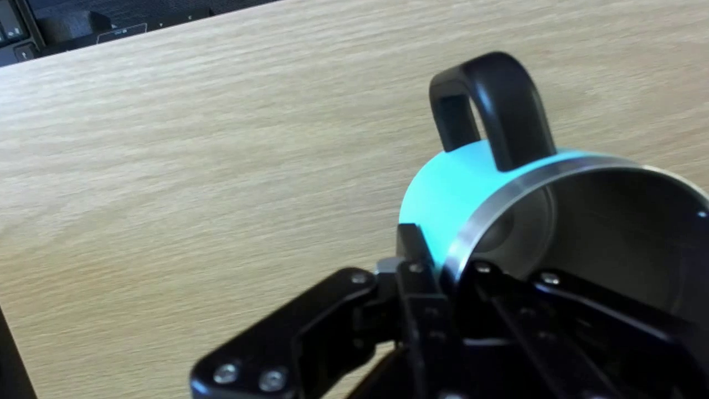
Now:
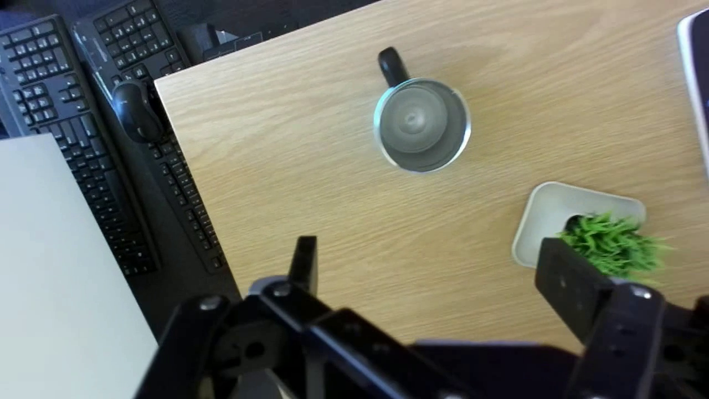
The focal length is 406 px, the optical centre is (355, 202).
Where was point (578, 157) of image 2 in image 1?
hidden
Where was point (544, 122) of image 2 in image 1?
hidden
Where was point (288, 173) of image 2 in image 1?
[168, 282]
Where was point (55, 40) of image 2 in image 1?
out of view
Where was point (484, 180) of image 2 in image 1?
hidden
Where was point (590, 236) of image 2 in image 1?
out of view
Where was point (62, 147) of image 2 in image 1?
out of view
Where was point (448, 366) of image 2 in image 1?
on the gripper
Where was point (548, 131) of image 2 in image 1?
hidden
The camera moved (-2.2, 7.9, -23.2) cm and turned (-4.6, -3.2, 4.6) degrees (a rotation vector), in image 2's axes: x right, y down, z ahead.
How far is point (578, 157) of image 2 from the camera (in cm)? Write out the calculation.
Same point in image 1: hidden, so can't triangulate
Estimated depth ~ 49.5 cm
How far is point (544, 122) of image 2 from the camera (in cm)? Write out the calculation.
Same point in image 1: hidden, so can't triangulate
Estimated depth ~ 48.5 cm
